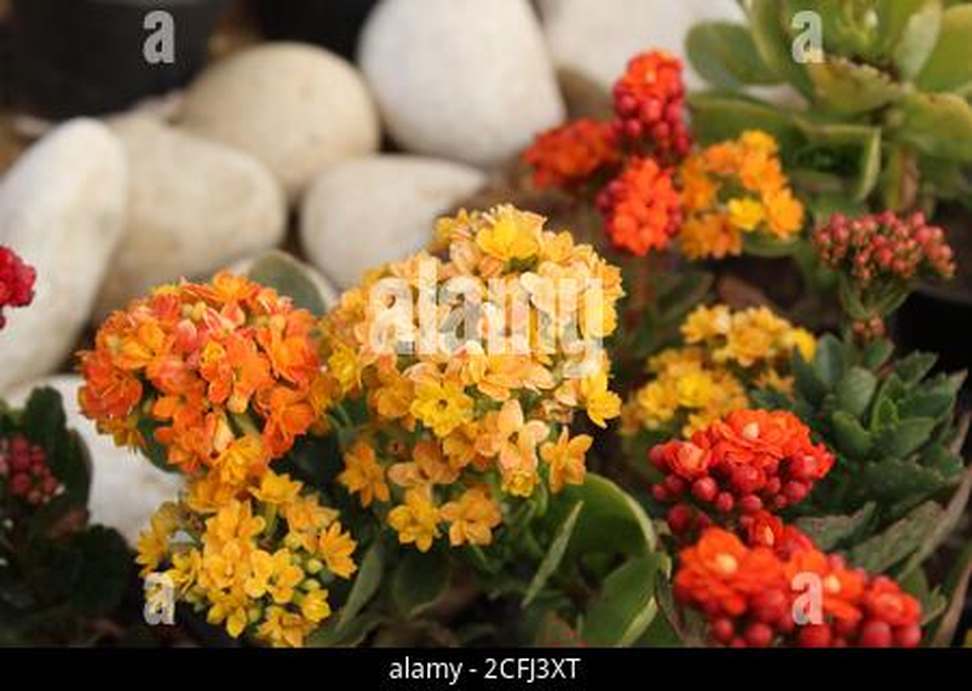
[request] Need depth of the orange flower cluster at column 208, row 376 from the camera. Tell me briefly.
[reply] 57.3 centimetres from the camera.
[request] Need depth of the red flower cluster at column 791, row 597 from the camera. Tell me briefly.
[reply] 53.7 centimetres from the camera.
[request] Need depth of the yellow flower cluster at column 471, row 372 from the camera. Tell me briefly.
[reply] 56.8 centimetres from the camera.
